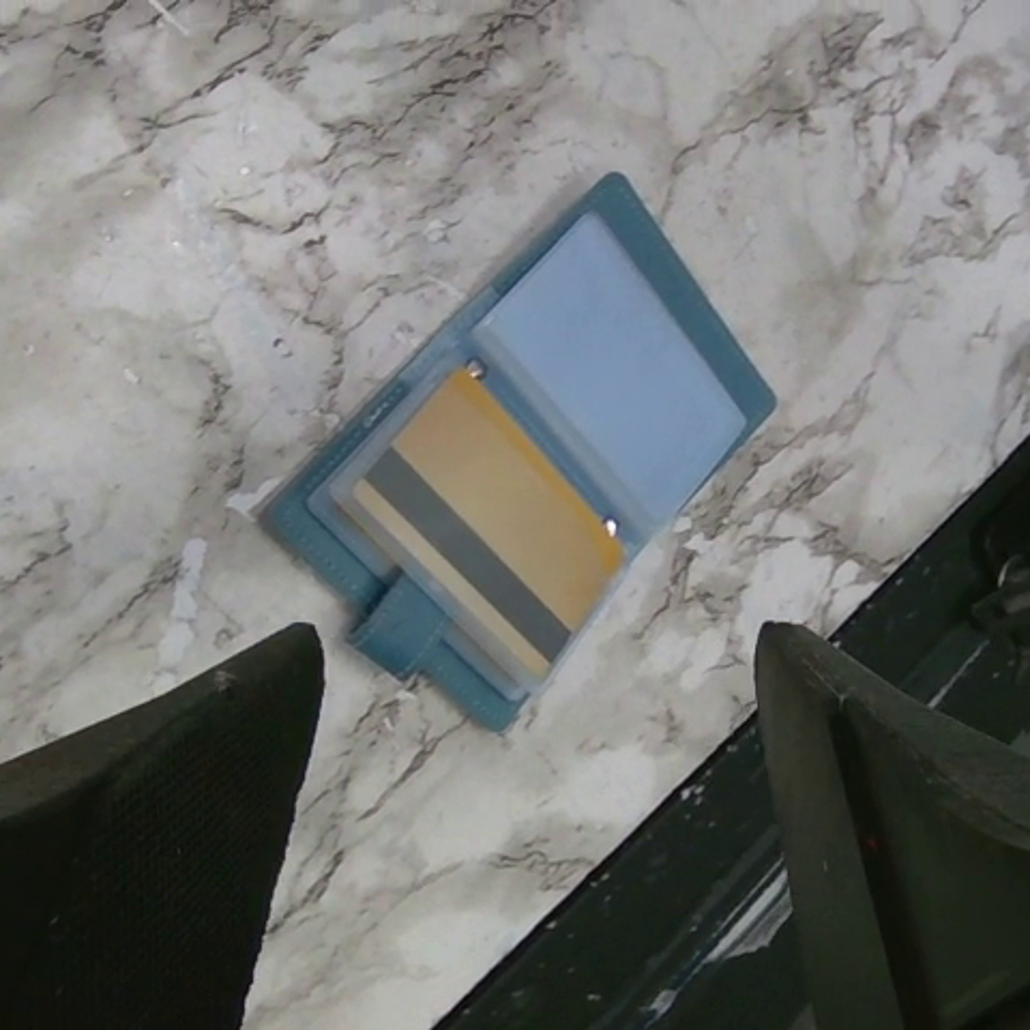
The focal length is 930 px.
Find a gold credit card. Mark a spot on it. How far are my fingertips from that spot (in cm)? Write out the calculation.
Where the fingertips would meet: at (538, 643), depth ~ 14.9 cm
Gold credit card: at (464, 494), depth ~ 27.7 cm
Ahead = object depth - fingertip depth = 27.7 - 14.9 = 12.8 cm
Right of the fingertips ~ -2.8 cm
Down from the fingertips ~ -2.8 cm
Straight-line distance = sqrt(ahead**2 + right**2 + down**2) = sqrt(12.8**2 + (-2.8)**2 + (-2.8)**2) = 13.4 cm
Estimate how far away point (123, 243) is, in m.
0.24
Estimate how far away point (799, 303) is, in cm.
36.8
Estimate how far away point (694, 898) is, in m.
0.36
